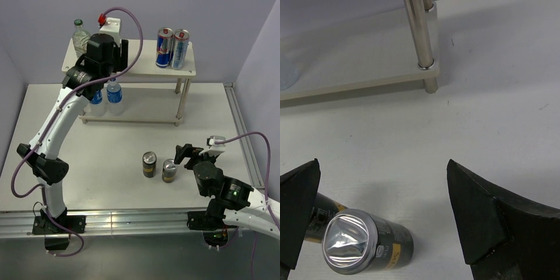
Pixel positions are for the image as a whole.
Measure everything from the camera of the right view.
<question>How far laterally do the gripper fingers have to travel to be aligned with the upright can at [349, 242]?
1: 3.0 cm left
2: 3.0 cm right</question>
<answer>1</answer>
